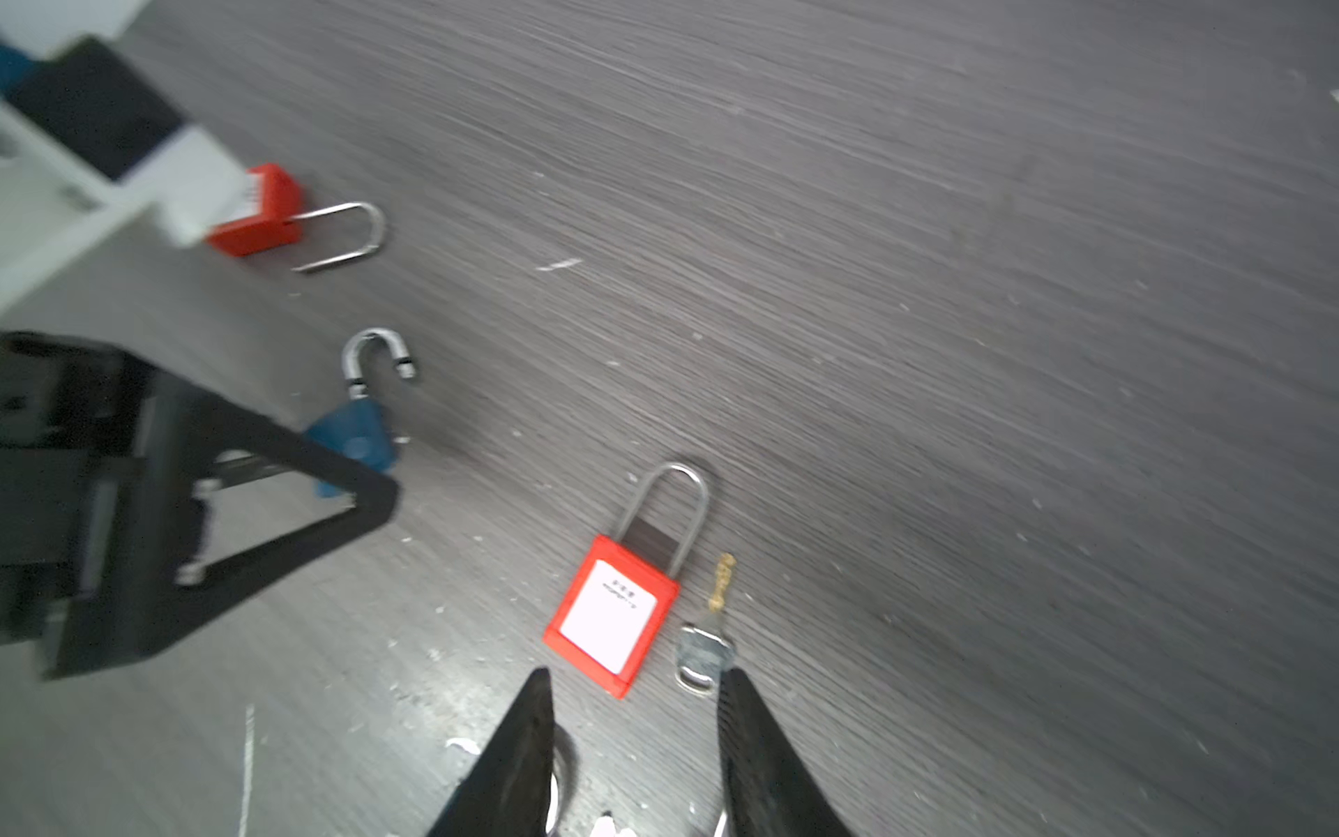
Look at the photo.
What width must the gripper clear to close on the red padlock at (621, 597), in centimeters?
3.8 cm
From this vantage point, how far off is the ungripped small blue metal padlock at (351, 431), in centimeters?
22.8 cm
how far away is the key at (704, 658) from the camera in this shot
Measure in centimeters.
19.2 cm
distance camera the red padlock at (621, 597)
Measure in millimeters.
184 mm
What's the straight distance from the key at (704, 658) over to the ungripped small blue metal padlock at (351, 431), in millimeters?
190 mm
